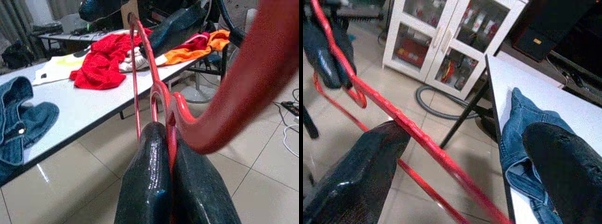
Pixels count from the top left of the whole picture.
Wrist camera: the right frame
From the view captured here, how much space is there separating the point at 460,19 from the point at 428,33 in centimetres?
23.3

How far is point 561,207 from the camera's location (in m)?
0.070

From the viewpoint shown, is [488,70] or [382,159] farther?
[488,70]

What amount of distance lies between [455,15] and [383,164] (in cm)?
124.5

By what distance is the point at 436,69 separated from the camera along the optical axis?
1.388m

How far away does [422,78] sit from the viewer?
144.9 centimetres

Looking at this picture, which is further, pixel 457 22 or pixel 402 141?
pixel 457 22

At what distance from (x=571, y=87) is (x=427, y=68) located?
101.3 centimetres

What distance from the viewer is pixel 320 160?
854 mm

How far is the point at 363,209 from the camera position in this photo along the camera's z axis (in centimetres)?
6.1

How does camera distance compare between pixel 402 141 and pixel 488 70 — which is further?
pixel 488 70

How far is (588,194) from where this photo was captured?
0.059m

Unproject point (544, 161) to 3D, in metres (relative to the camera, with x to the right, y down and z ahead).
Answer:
(0.040, 0.022, 0.082)

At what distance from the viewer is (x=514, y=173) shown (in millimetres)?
374

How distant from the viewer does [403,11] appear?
3.872 feet

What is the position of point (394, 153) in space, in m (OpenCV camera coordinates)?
(-0.025, 0.019, 0.083)

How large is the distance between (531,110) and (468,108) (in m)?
0.354
